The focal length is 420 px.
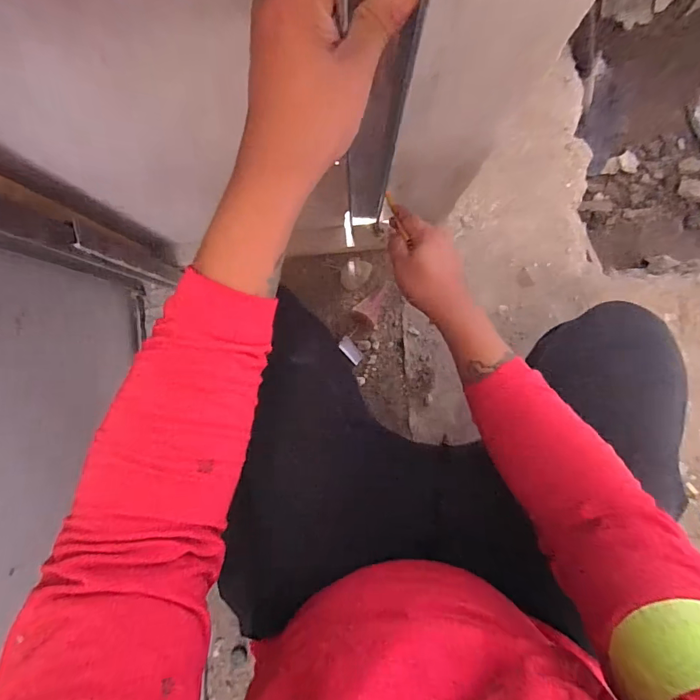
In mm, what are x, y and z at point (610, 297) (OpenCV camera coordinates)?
(470, -95, 758)

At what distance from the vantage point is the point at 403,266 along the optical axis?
46.5 centimetres

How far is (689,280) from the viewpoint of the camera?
0.775 meters

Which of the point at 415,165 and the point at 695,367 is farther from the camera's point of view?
the point at 695,367

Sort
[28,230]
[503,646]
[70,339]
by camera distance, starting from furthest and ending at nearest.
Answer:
[70,339], [28,230], [503,646]

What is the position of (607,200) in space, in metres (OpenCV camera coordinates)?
(0.695, -0.402, 1.136)

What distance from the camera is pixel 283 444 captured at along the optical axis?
0.438 metres

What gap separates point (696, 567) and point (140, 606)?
0.347 m

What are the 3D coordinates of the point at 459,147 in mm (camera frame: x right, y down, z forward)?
(127, -235, 488)

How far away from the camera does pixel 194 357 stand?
0.787ft

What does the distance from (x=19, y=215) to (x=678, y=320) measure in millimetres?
1000

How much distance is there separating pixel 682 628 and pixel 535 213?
2.294 ft

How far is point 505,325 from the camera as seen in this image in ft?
2.570

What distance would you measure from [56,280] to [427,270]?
1.504ft

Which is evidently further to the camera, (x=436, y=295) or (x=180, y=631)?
(x=436, y=295)

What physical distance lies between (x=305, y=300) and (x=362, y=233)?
0.155m

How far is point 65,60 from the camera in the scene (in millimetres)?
298

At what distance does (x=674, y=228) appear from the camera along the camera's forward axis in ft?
3.779

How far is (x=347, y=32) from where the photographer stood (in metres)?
0.229

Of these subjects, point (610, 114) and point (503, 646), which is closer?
point (503, 646)

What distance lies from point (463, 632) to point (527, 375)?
0.220m

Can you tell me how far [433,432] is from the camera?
0.780 m

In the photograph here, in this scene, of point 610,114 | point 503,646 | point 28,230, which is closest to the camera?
point 503,646
